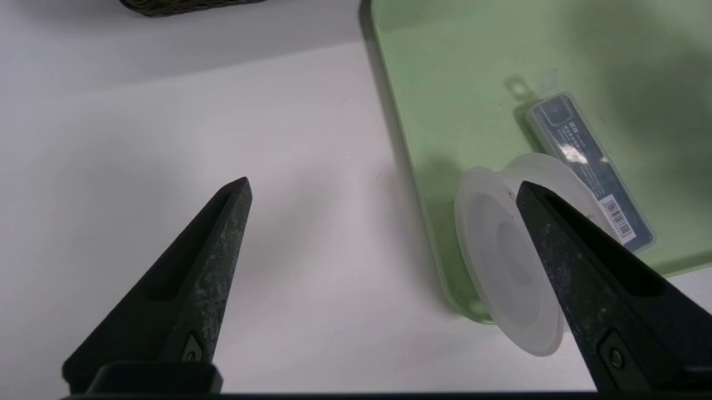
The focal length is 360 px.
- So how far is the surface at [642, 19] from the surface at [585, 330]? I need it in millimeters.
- 325 mm
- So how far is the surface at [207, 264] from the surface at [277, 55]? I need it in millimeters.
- 225 mm
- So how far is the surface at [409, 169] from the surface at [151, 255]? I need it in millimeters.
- 188 mm
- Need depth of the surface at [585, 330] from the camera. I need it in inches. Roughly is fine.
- 3 in
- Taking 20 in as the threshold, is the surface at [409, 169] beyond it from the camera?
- no
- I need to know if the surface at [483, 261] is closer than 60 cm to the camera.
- yes
